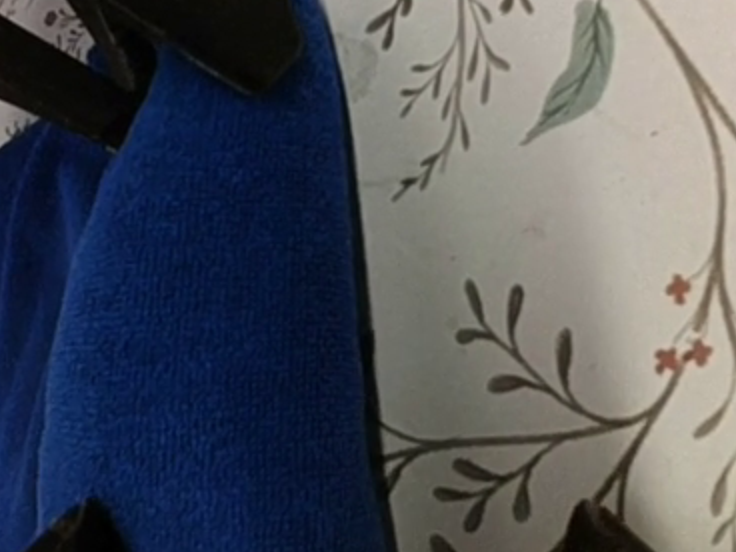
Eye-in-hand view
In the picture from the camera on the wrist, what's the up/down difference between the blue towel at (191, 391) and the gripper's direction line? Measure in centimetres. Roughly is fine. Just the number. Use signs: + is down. -2
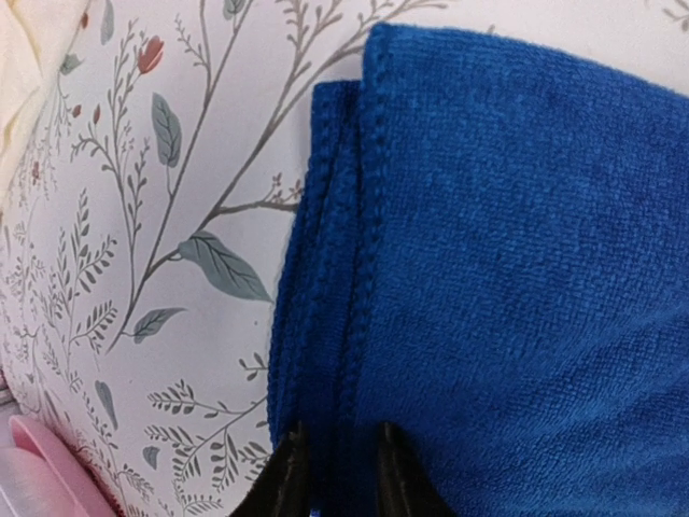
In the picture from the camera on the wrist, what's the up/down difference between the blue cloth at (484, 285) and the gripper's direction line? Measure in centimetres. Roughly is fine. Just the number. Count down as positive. -5
